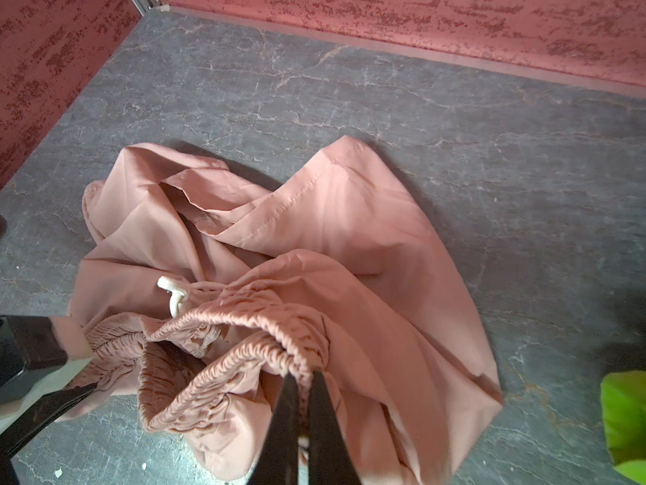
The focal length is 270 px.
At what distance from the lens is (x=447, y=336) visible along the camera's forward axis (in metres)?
0.24

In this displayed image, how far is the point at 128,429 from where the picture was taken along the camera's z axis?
0.27 m

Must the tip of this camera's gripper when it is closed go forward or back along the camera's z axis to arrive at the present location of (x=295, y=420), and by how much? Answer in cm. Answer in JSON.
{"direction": "back", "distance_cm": 2.4}

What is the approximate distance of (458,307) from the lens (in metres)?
0.24

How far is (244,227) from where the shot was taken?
10.68 inches

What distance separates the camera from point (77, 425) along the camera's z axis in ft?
0.90

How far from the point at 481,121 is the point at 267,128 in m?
0.26

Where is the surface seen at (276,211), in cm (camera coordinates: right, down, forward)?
(-5.0, -3.1, 28.1)

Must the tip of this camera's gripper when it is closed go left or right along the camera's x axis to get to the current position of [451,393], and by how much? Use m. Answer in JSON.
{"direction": "right", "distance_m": 0.107}

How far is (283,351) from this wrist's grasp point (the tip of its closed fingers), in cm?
1.3

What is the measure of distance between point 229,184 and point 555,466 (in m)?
0.36

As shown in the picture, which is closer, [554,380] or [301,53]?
[554,380]

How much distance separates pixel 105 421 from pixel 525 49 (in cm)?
61.2

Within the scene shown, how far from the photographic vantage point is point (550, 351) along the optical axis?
245 millimetres

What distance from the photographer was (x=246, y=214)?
0.28 meters

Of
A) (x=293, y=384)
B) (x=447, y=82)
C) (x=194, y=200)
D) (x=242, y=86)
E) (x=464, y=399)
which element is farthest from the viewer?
(x=242, y=86)

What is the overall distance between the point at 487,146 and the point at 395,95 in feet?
0.40

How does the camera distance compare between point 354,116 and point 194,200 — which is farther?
point 354,116

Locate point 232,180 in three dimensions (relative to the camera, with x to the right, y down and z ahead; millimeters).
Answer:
(-106, -68, 307)

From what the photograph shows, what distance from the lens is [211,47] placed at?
0.44m

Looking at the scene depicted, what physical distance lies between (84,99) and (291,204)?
482 millimetres

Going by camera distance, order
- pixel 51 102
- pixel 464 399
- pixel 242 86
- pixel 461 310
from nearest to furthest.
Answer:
pixel 464 399, pixel 461 310, pixel 242 86, pixel 51 102

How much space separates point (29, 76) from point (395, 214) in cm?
65.9

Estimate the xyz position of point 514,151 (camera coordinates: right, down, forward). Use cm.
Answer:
(19.8, -9.0, 30.3)

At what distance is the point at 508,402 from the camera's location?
237 millimetres

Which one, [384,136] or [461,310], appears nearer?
[461,310]

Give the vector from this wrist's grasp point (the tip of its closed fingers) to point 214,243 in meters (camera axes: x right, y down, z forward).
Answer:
(-0.102, -0.047, 0.174)
